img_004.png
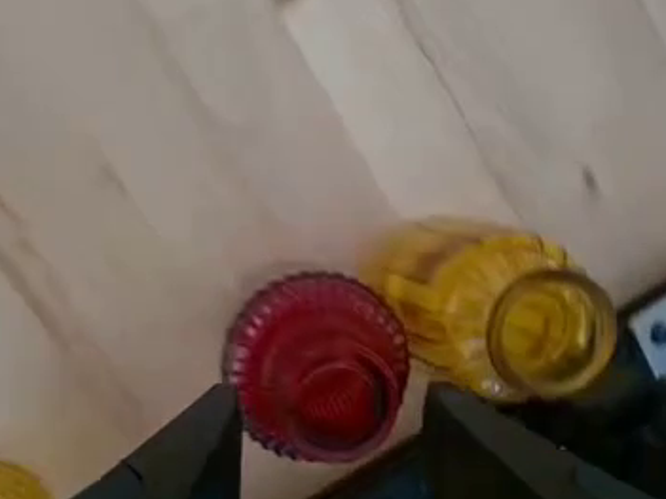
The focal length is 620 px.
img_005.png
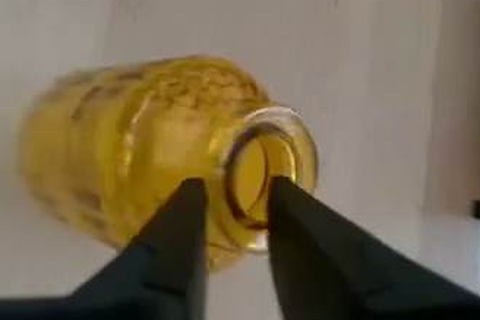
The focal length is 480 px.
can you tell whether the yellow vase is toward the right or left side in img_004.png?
right
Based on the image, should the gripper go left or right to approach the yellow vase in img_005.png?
left
